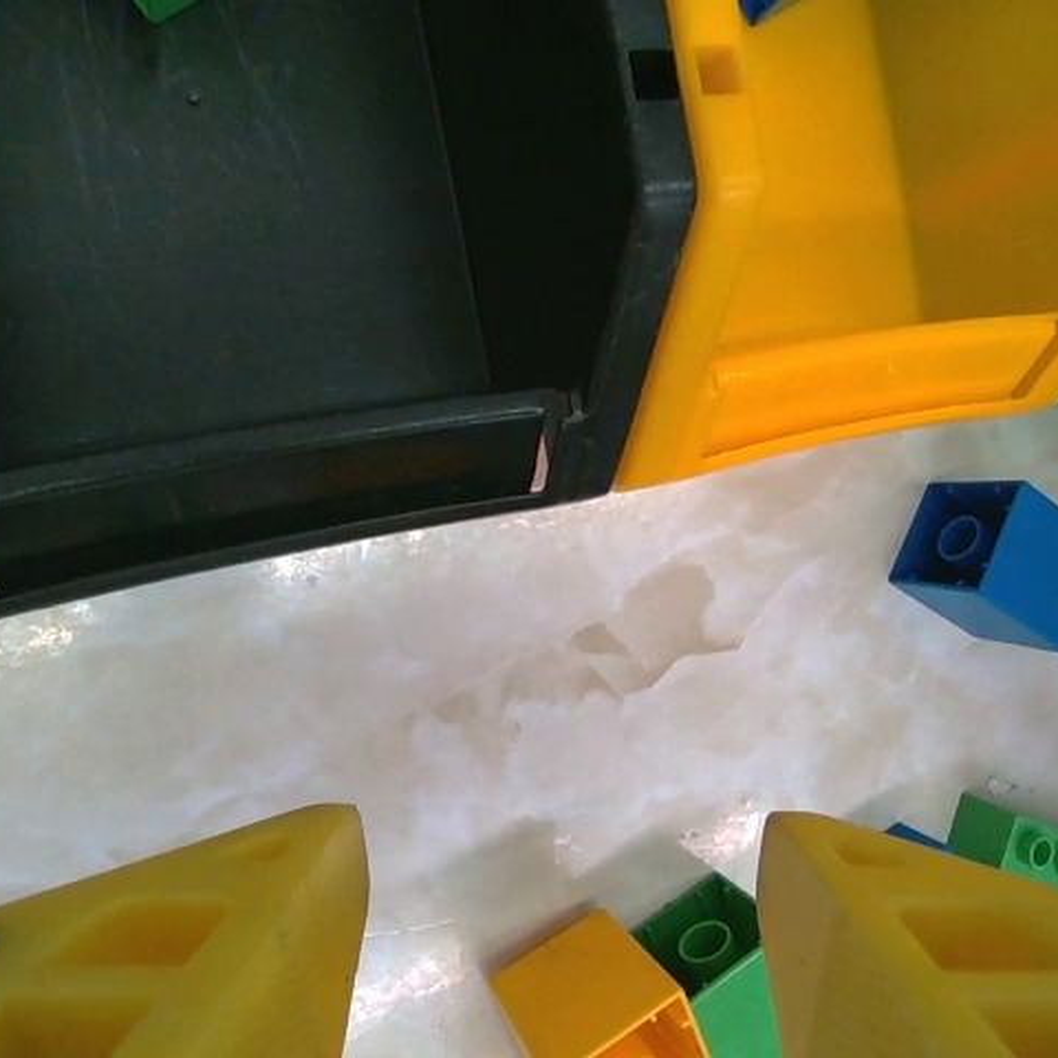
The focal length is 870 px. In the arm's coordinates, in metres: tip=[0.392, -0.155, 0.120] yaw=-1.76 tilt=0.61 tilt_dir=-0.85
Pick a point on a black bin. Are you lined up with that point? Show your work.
Black bin: pixel (245, 276)
Going straight down, the gripper lands at: (373, 696)
Gap right in the picture ~ -0.028 m
Gap up in the picture ~ 0.086 m
Picture right, in the arm's axes = (cos(yaw), sin(yaw)) = (cos(-1.76), sin(-1.76)) = (-0.188, -0.982)
Picture up, in the arm's axes = (-sin(yaw), cos(yaw)) = (0.982, -0.188)
Move = gap right * picture right + gap up * picture up = -0.028 * (-0.188, -0.982) + 0.086 * (0.982, -0.188) = (0.090, 0.011) m
Goal = tip + move = (0.392, -0.155) + (0.090, 0.011) = (0.482, -0.144) m
Distance to move = sqrt(0.090**2 + 0.011**2) = 0.091 m
Lined up (within 0.02 m)? 0.091 >= 0.02, so no
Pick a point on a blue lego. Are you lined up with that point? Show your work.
Blue lego: pixel (995, 556)
Going straight down, the gripper lands at: (373, 696)
Gap right in the picture ~ 0.146 m
Gap up in the picture ~ 0.032 m
Picture right, in the arm's axes = (cos(yaw), sin(yaw)) = (cos(-1.76), sin(-1.76)) = (-0.188, -0.982)
Picture up, in the arm's axes = (-sin(yaw), cos(yaw)) = (0.982, -0.188)
Move = gap right * picture right + gap up * picture up = 0.146 * (-0.188, -0.982) + 0.032 * (0.982, -0.188) = (0.004, -0.149) m
Goal = tip + move = (0.392, -0.155) + (0.004, -0.149) = (0.396, -0.304) m
Distance to move = sqrt(0.004**2 + (-0.149)**2) = 0.149 m
Lined up (within 0.02 m)? 0.149 >= 0.02, so no
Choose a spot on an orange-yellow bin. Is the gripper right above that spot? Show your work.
Orange-yellow bin: pixel (951, 188)
Going straight down, the gripper lands at: (373, 696)
Gap right in the picture ~ 0.136 m
Gap up in the picture ~ 0.124 m
Picture right, in the arm's axes = (cos(yaw), sin(yaw)) = (cos(-1.76), sin(-1.76)) = (-0.188, -0.982)
Picture up, in the arm's axes = (-sin(yaw), cos(yaw)) = (0.982, -0.188)
Move = gap right * picture right + gap up * picture up = 0.136 * (-0.188, -0.982) + 0.124 * (0.982, -0.188) = (0.096, -0.157) m
Goal = tip + move = (0.392, -0.155) + (0.096, -0.157) = (0.488, -0.312) m
Distance to move = sqrt(0.096**2 + (-0.157)**2) = 0.184 m
Lined up (within 0.02 m)? 0.184 >= 0.02, so no
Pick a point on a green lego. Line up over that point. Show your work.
Green lego: pixel (995, 836)
Going straight down, the gripper lands at: (373, 696)
Gap right in the picture ~ 0.170 m
Gap up in the picture ~ -0.046 m
Picture right, in the arm's axes = (cos(yaw), sin(yaw)) = (cos(-1.76), sin(-1.76)) = (-0.188, -0.982)
Picture up, in the arm's axes = (-sin(yaw), cos(yaw)) = (0.982, -0.188)
Move = gap right * picture right + gap up * picture up = 0.170 * (-0.188, -0.982) + (-0.046) * (0.982, -0.188) = (-0.077, -0.158) m
Goal = tip + move = (0.392, -0.155) + (-0.077, -0.158) = (0.315, -0.313) m
Distance to move = sqrt((-0.077)**2 + (-0.158)**2) = 0.176 m
Lined up before moving (within 0.02 m)? 0.176 >= 0.02, so no
